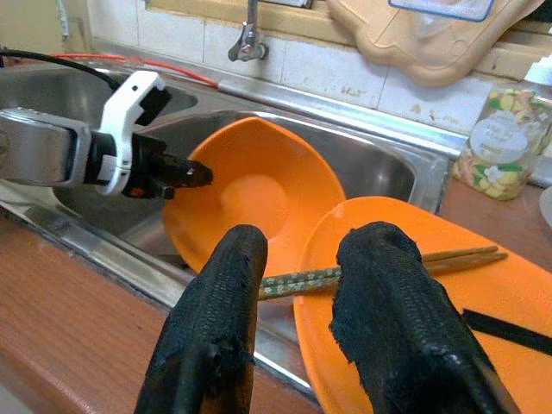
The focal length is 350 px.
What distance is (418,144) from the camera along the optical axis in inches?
21.07

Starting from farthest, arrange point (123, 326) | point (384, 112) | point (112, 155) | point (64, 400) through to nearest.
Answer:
point (384, 112), point (112, 155), point (123, 326), point (64, 400)

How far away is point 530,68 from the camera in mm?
387

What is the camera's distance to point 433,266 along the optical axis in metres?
0.257

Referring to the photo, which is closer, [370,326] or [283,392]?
[370,326]

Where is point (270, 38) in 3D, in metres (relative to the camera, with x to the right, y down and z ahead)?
(-0.012, -0.303, 0.638)

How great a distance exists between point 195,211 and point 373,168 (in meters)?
0.281

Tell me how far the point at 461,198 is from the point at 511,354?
0.780 feet

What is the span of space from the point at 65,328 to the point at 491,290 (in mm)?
289

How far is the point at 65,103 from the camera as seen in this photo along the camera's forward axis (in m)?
0.717

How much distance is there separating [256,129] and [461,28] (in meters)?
0.344

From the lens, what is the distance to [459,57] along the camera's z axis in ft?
1.607

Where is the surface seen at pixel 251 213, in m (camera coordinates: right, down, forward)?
(-0.028, 0.012, 0.390)

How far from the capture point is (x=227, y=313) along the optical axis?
6.4 cm

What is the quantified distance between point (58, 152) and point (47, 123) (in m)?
0.021

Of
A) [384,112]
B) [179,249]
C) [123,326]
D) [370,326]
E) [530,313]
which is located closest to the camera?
[370,326]

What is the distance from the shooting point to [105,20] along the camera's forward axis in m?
0.827

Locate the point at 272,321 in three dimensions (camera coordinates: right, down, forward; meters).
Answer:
(-0.002, 0.075, 0.218)

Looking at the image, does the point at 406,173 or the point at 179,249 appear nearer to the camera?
the point at 179,249

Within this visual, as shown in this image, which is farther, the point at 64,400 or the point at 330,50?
the point at 330,50

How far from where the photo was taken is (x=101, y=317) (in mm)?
206

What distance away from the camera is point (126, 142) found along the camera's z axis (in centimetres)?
28.5

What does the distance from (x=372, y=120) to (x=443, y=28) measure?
161mm
